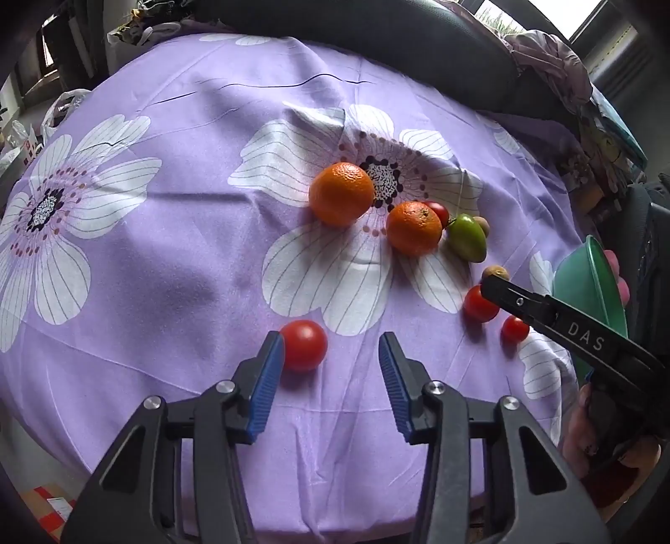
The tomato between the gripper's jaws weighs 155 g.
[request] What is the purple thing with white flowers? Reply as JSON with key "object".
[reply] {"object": "cloth"}
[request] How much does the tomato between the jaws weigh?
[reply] 155 g
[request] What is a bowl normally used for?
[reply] A bowl is normally used to hold food or other small items.
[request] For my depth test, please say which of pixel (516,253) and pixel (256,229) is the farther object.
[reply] pixel (516,253)
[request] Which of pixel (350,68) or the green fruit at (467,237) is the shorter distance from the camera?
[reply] green fruit at (467,237)
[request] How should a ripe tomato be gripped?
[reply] Gently, without squeezing
